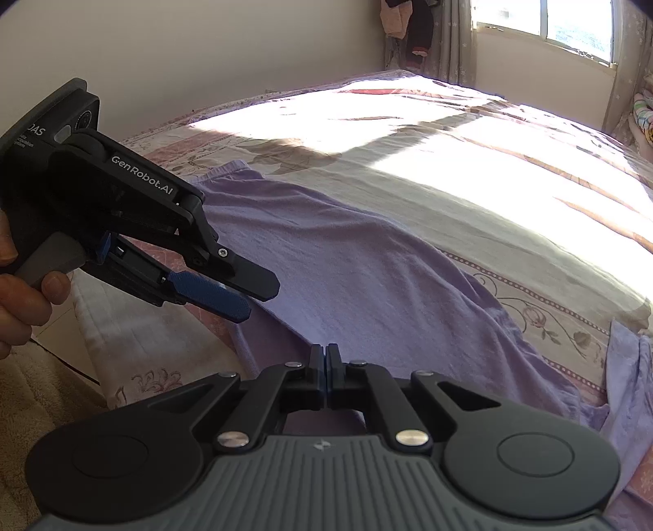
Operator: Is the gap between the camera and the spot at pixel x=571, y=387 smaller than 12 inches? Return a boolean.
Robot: True
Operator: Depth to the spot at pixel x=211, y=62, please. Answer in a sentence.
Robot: The distance between the lens and the spot at pixel x=211, y=62 is 50.6 inches.
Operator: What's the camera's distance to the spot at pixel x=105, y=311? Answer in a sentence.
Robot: The distance from the camera to the spot at pixel x=105, y=311 is 9.2 inches.
